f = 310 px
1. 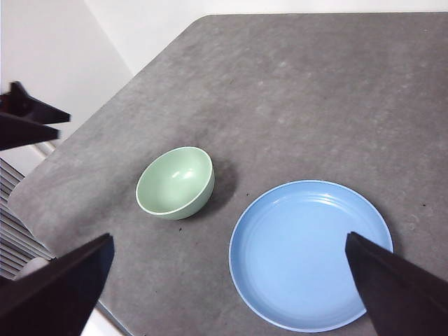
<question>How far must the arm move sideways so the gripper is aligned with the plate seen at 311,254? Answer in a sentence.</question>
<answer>The left/right displacement of the plate seen at 311,254 relative to the tool tip is 10.4 cm right.</answer>
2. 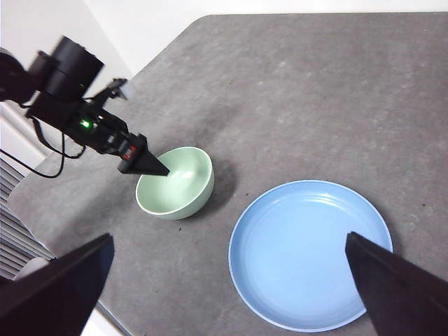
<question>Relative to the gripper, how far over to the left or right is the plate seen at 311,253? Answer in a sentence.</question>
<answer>In the left-right direction, the plate seen at 311,253 is displaced from the claw by 10.5 cm right.</answer>
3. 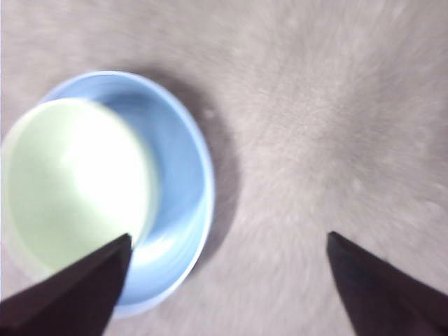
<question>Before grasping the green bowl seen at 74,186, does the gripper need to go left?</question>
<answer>Yes.</answer>
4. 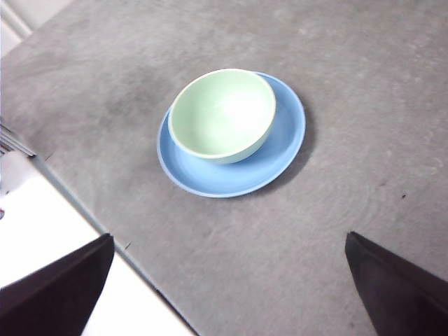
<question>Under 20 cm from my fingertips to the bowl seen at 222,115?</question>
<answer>No.</answer>
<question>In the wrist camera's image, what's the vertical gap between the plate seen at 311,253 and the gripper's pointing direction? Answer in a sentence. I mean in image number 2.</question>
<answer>To line the gripper up with the plate seen at 311,253 in its own frame, it must move 17.9 cm down.</answer>
